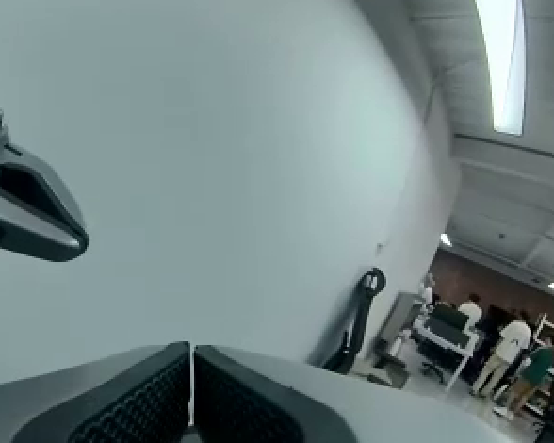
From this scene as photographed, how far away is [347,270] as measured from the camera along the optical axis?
1795 millimetres

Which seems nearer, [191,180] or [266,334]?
[191,180]

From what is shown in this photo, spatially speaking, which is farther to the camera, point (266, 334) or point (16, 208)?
point (266, 334)

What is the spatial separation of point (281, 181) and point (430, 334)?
17.996ft

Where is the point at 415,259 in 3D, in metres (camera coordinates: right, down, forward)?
(1.443, 0.389, 2.977)

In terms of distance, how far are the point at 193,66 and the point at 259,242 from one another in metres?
0.68

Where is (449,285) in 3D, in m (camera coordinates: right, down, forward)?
(3.856, 1.404, 6.183)

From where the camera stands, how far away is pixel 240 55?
0.78 m

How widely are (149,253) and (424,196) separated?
243.1 cm

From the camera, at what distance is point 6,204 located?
0.456ft

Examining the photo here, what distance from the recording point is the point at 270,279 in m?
1.25

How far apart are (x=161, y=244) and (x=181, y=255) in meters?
0.09

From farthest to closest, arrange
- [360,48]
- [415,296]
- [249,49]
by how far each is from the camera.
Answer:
[415,296], [360,48], [249,49]

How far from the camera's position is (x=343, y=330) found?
2183 millimetres

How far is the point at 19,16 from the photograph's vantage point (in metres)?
0.34

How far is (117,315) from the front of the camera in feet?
2.52

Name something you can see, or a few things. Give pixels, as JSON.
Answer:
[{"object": "hall", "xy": [511, 351]}]

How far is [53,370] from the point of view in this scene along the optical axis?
660 mm
